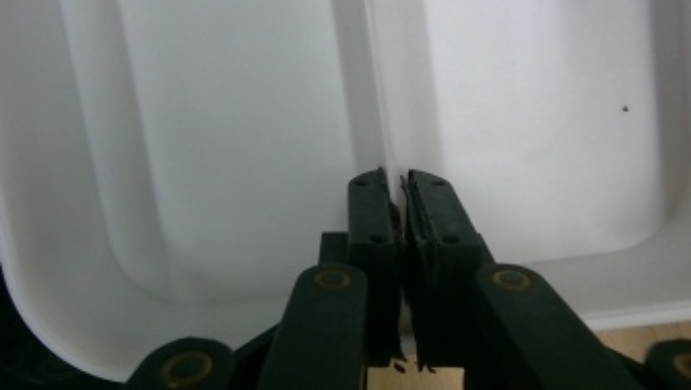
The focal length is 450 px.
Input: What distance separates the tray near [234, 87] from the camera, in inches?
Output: 6 in
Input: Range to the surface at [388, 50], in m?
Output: 0.15 m
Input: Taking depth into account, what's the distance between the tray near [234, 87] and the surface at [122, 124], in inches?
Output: 2 in
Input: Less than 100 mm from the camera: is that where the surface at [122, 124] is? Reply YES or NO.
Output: NO
